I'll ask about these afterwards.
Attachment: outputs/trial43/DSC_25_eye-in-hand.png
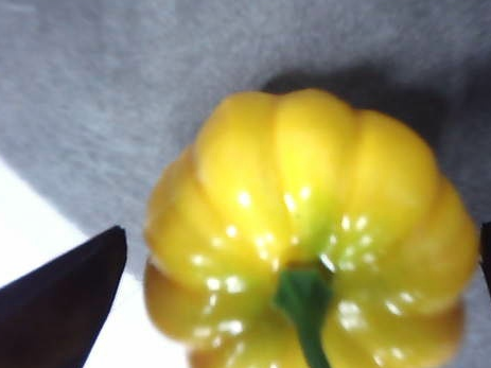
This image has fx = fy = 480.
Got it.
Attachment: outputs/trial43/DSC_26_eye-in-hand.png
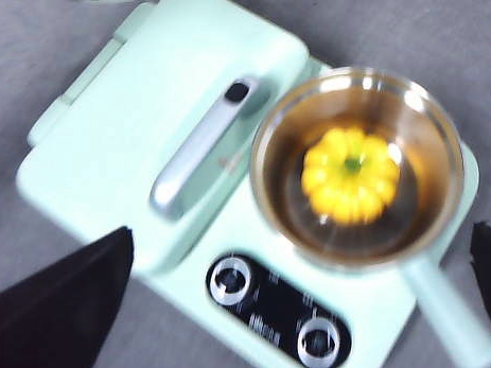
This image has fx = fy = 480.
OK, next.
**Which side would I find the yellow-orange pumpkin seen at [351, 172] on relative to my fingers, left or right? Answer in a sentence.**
Relative to the gripper, the yellow-orange pumpkin seen at [351, 172] is on the right.

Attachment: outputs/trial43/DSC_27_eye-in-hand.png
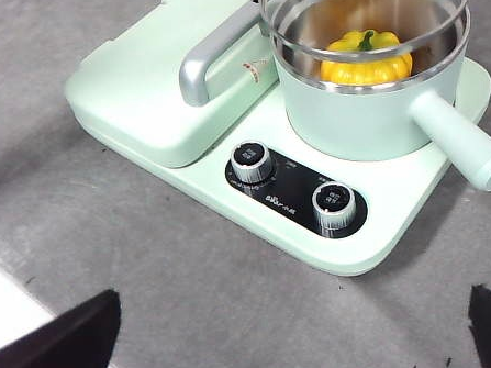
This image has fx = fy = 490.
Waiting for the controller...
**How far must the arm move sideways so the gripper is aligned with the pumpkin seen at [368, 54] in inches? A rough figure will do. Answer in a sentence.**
The arm's lateral step to align the jaws with the pumpkin seen at [368, 54] is 2 inches right.

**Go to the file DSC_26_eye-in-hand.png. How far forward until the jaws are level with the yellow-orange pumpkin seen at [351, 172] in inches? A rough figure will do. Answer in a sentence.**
Depth-wise, along the approach, the yellow-orange pumpkin seen at [351, 172] lies in front of the fingers by 9 inches.

